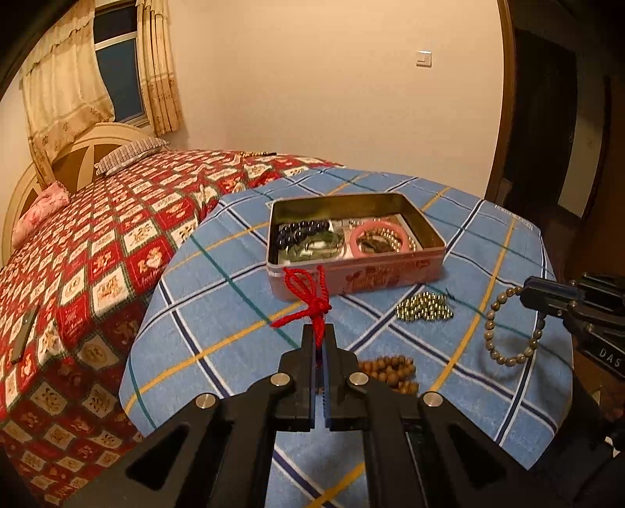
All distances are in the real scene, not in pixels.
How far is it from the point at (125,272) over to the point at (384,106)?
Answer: Roughly 55.6in.
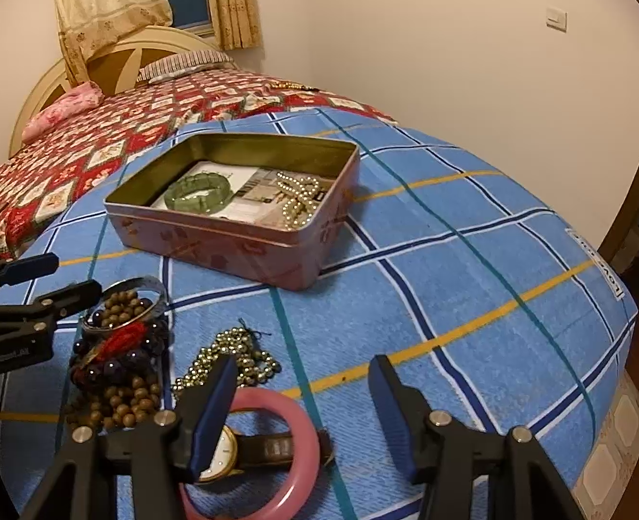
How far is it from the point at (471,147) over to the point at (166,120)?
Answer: Roughly 48.2in.
